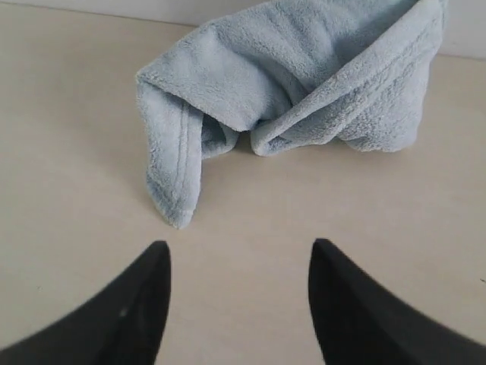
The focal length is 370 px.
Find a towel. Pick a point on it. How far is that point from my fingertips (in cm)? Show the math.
Where the fingertips would meet: pixel (239, 266), depth ≈ 12.0 cm
Towel: pixel (304, 84), depth ≈ 31.5 cm
Ahead = object depth - fingertip depth = 31.5 - 12.0 = 19.5 cm
Right of the fingertips ≈ 5.3 cm
Down from the fingertips ≈ -10.1 cm
Total distance = √(ahead² + right² + down²) = √(19.5² + 5.3² + (-10.1)²) = 22.6 cm
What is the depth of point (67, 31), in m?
0.54
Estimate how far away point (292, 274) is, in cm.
29.8
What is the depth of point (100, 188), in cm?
37.6
